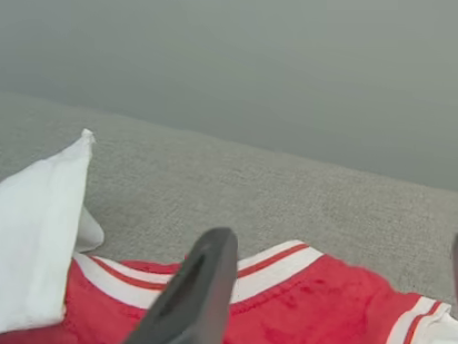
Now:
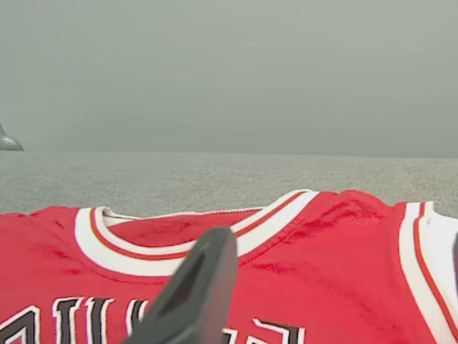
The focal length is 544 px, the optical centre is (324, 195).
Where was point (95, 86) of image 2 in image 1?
[33, 8]
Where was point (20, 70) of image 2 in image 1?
out of view
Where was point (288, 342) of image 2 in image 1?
out of view
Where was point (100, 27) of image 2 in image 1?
out of view
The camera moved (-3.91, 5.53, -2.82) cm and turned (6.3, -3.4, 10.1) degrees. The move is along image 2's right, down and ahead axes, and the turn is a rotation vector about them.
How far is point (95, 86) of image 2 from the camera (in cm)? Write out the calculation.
In image 1: (33, 8)
Lens distortion: small
Without the rotation = (33, 8) rotated by (-6.3, 3.4, -10.1) degrees = (59, 124)
Shift in y = 124 - 86 = 38 px
Pixels from centre = 124 - 195 = -71 px
Depth = (focal length * move down - pixels from centre * move ahead) / shift = (544 * 5.53 - (-71) * (-2.82)) / 38 = (3008.32 - 200.22) / 38 = 2808.1 / 38 = 73.9 cm
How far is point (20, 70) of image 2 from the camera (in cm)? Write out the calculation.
In image 1: out of view, so can't triangulate
Depth ~ 78.0 cm
